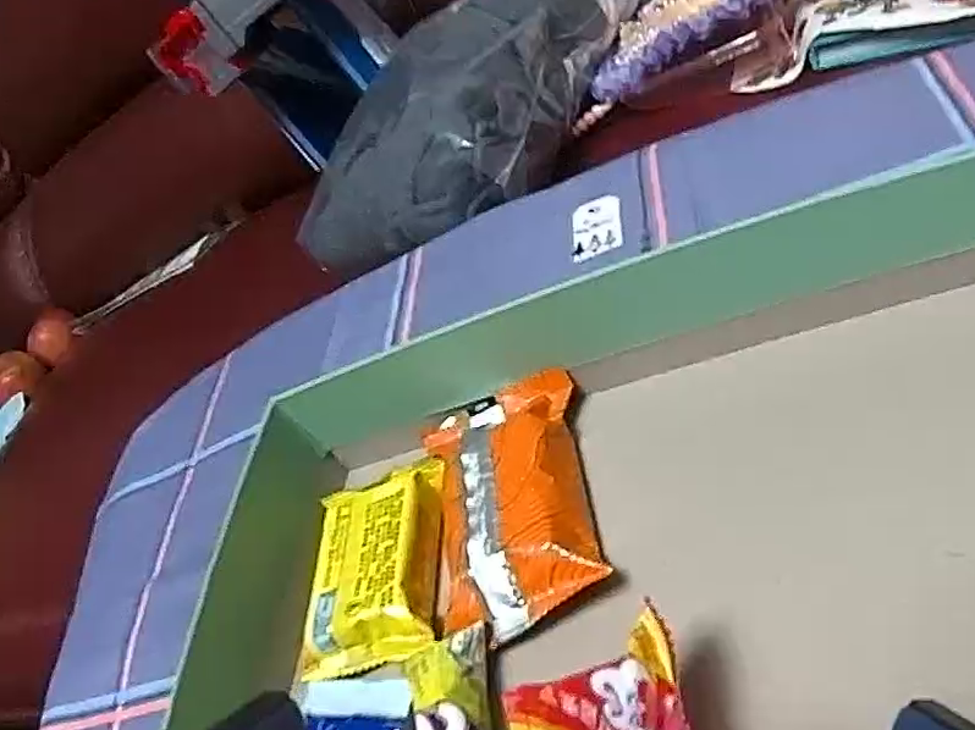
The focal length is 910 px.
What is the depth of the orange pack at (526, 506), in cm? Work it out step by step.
Physical size ≈ 5.4 cm
Endpoints: (443, 523), (586, 494)
Apparent size = √((586 - 443)² + (523 - 494)²) = 146 px
Depth = focal length × physical size / apparent size = 910 × 5.4 / 146 = 33.7 cm
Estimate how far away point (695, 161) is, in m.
0.445
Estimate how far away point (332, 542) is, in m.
0.365
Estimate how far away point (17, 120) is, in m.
1.038
